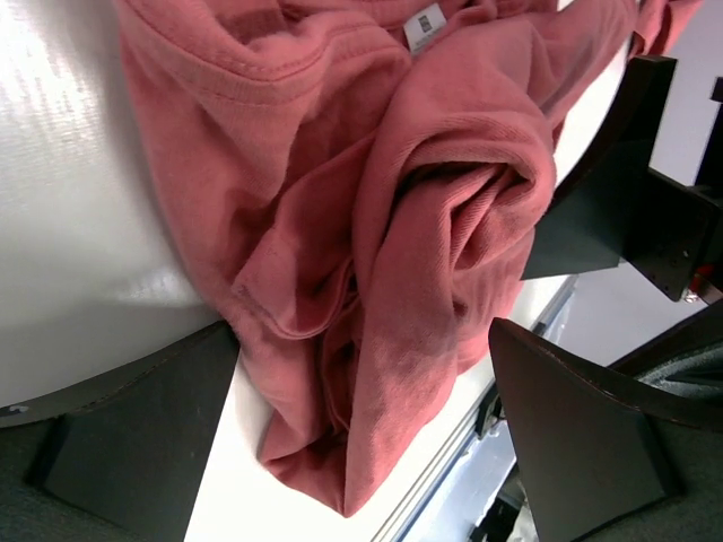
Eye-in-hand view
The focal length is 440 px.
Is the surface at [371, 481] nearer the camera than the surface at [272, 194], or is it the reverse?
The surface at [272, 194].
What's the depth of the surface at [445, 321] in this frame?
12.7 cm.
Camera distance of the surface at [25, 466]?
6.2 cm.
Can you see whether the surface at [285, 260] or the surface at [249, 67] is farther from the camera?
The surface at [285, 260].
